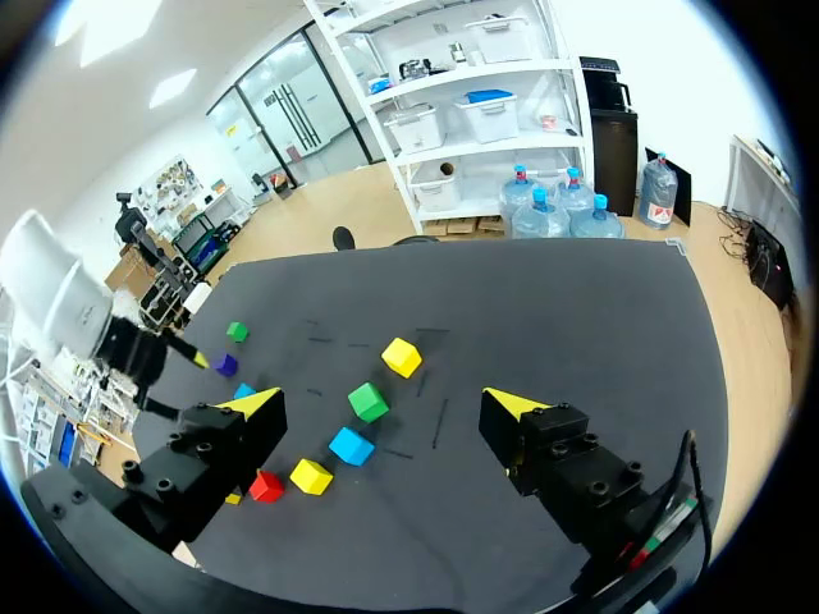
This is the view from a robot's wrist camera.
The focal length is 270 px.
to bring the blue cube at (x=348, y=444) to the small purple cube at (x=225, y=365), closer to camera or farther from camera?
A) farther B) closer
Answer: A)
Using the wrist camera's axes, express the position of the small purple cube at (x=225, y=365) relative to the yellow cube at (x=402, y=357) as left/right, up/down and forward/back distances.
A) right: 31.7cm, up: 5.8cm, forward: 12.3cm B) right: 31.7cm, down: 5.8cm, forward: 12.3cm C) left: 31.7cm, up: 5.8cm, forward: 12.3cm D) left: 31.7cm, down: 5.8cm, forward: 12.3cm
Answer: D)
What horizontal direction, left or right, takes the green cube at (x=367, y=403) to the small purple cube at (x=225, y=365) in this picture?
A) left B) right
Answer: A)
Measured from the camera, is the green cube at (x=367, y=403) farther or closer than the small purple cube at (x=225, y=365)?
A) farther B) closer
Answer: B)
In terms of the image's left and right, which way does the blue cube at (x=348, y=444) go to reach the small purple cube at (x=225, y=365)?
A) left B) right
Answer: A)
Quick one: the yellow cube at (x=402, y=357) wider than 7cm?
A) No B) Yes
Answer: A)
